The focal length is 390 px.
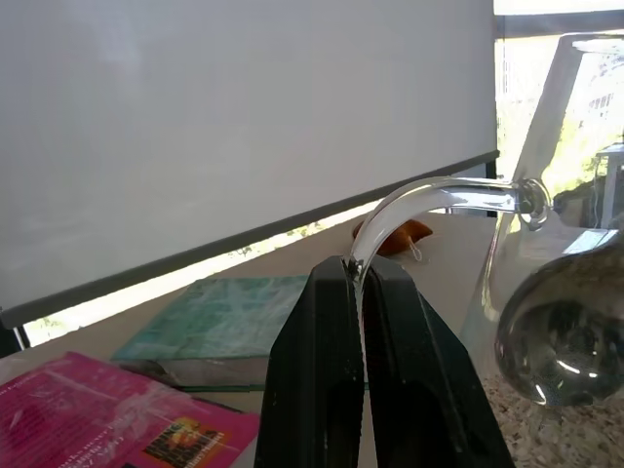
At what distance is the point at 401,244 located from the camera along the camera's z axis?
1.686 ft

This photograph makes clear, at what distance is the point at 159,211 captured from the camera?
662 millimetres

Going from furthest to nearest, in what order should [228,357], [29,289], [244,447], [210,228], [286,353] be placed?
[210,228] → [29,289] → [228,357] → [244,447] → [286,353]

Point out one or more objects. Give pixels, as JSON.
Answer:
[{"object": "spoon", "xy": [556, 336]}]

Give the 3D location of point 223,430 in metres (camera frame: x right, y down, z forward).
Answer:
(-0.052, 0.116, 0.224)

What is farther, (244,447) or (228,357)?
(228,357)

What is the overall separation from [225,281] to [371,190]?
56.2 cm

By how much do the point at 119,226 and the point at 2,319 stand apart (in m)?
0.204

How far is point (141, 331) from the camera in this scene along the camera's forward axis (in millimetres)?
354

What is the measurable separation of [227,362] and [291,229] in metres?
0.523

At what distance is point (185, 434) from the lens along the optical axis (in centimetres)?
22.4

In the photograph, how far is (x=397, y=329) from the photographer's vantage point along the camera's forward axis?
0.067 m

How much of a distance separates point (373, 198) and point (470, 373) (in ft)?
2.950

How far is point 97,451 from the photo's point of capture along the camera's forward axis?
218 mm

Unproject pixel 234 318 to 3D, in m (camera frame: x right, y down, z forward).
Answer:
(-0.073, 0.079, 0.363)

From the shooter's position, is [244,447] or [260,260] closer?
[244,447]

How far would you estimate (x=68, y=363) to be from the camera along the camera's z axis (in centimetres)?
32.2

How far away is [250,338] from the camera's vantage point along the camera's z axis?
31.9 centimetres
